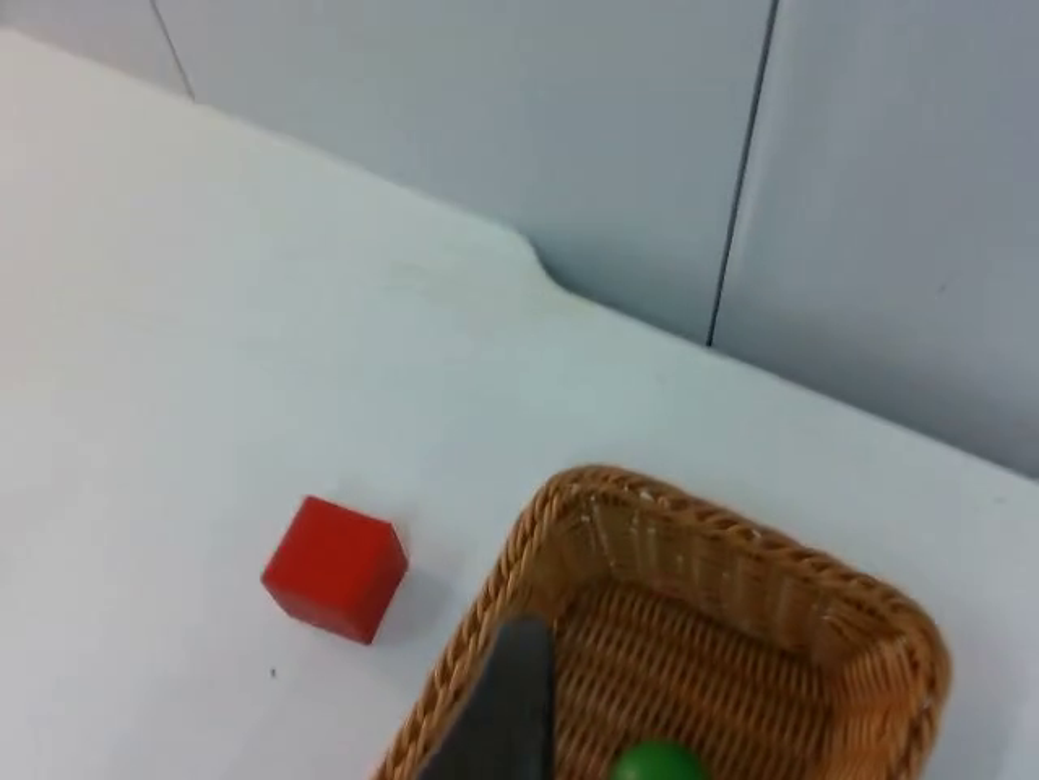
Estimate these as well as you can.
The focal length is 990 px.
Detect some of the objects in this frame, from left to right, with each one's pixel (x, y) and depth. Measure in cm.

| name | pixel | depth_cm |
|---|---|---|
| red cube | [336, 569] | 46.8 |
| brown wicker basket | [698, 624] | 48.0 |

